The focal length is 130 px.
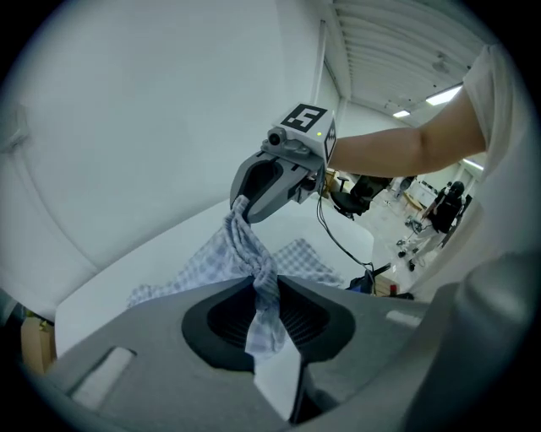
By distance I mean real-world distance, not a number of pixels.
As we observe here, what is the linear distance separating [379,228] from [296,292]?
10.449 ft

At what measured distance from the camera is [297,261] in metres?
0.35

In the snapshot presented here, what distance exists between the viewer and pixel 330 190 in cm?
234.4

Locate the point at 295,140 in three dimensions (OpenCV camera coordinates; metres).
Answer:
(0.038, -0.108, 0.168)

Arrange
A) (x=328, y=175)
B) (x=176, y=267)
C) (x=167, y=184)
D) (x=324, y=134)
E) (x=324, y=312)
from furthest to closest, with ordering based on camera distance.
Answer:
(x=328, y=175), (x=167, y=184), (x=176, y=267), (x=324, y=134), (x=324, y=312)

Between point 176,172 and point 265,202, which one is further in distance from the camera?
point 176,172

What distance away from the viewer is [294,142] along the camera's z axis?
16.7cm

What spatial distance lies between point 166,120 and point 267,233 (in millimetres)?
516

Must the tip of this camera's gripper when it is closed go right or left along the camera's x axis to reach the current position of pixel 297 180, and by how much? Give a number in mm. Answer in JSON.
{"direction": "right", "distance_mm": 29}

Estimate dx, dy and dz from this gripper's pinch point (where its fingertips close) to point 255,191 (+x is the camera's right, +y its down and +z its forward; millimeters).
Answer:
(-28, -88, 81)

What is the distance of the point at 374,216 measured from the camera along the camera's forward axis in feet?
8.13

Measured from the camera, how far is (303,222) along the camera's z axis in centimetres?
48.0

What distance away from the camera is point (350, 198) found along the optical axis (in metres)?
1.84

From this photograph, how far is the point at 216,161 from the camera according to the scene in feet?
1.81

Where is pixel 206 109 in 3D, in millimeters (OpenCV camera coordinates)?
(-244, -416, 387)

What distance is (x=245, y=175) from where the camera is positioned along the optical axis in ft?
0.58

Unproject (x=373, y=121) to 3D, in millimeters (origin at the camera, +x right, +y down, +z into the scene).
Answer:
(3235, -2922, 2760)

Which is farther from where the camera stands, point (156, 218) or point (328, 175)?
point (328, 175)

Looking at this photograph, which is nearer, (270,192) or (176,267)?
(270,192)

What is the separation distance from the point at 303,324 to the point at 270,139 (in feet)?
0.71

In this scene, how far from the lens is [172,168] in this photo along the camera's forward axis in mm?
387

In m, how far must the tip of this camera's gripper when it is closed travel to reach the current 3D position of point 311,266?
0.28

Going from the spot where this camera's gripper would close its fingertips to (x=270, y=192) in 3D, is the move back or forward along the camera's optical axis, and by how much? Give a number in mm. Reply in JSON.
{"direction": "forward", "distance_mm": 43}

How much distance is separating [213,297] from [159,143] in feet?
1.64

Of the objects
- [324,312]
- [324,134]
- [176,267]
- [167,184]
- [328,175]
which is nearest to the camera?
[324,312]

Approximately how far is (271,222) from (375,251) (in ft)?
7.83

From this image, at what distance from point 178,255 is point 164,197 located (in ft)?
0.78
